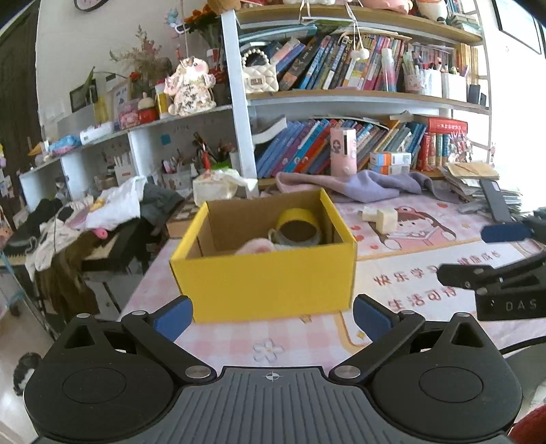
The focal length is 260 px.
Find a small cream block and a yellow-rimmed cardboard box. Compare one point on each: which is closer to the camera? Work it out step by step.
Small cream block: at (387, 218), depth ≈ 51.6 cm
Yellow-rimmed cardboard box: at (228, 287), depth ≈ 32.3 cm
Compare the depths: 32.3 < 51.6
Closer: yellow-rimmed cardboard box
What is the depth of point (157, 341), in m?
0.072
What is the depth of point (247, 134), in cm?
70.1
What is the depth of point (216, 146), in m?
0.946
